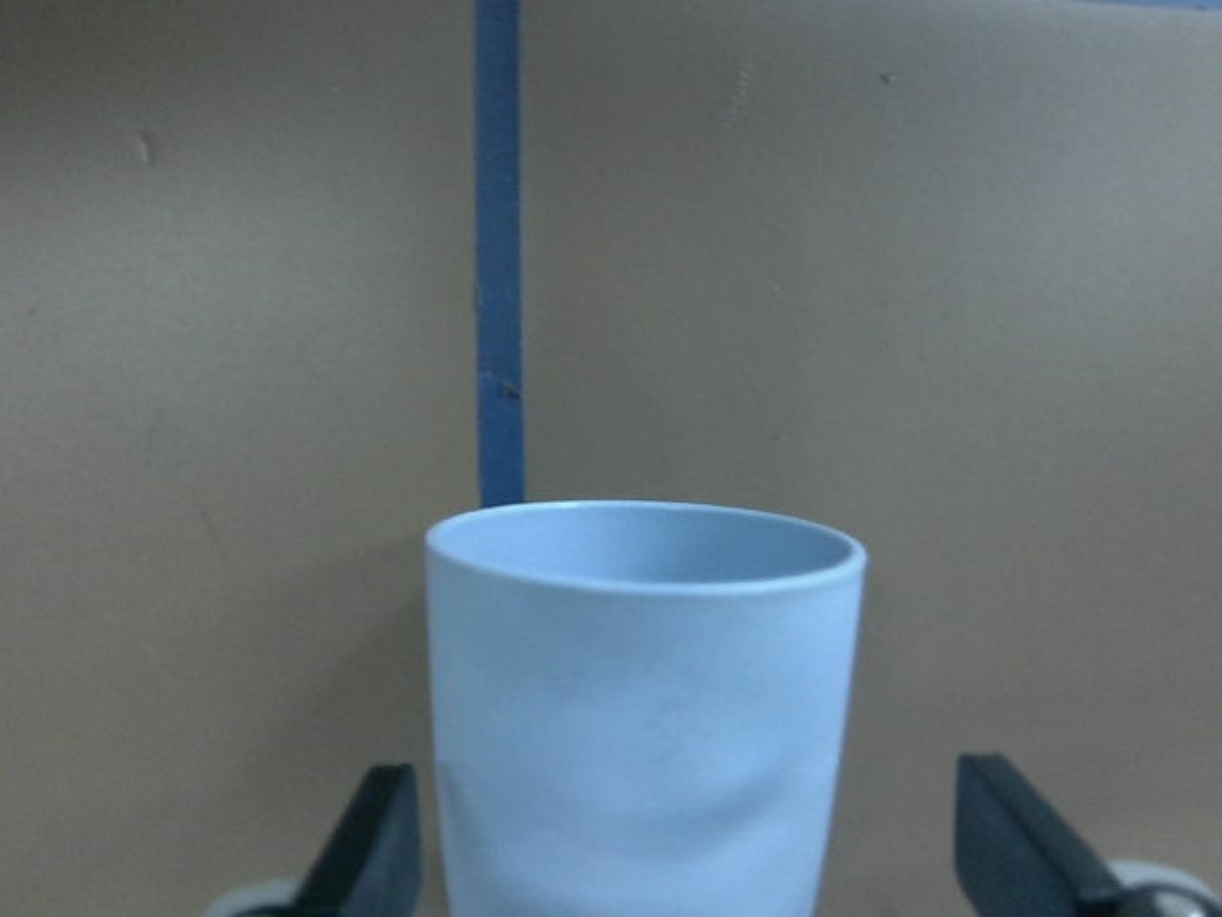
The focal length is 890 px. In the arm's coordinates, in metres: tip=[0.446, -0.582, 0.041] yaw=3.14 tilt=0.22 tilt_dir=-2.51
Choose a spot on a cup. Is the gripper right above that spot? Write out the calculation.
Cup: at (642, 660)
Spot straight below the gripper: (681, 780)
Error right in the image ≈ -0.012 m
Error up in the image ≈ 0.028 m
Image right, in the arm's axes = (cos(yaw), sin(yaw)) = (cos(3.14), sin(3.14)) = (-1.000, 0.002)
Image up, in the arm's axes = (-sin(yaw), cos(yaw)) = (-0.002, -1.000)
Move = error right × image right + error up × image up = -0.012 × (-1.000, 0.002) + 0.028 × (-0.002, -1.000) = (0.012, -0.028) m
Goal = tip + move = (0.446, -0.582) + (0.012, -0.028) = (0.458, -0.610) m
Length of the move = √(0.012² + (-0.028)²) = 0.030 m
Lined up (within 0.02 m)? 0.030 ≥ 0.02, so no
